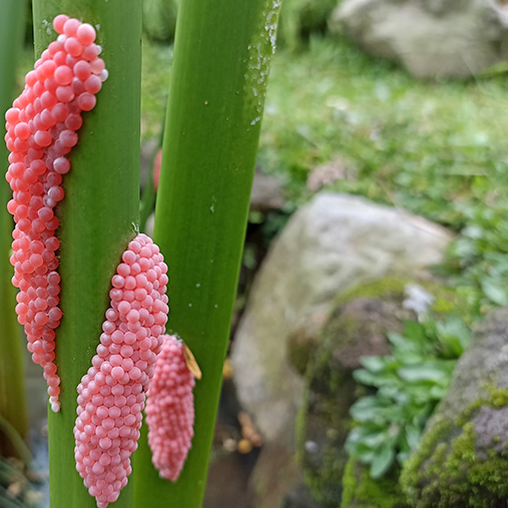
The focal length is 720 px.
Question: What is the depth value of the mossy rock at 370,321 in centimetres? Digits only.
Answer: 67

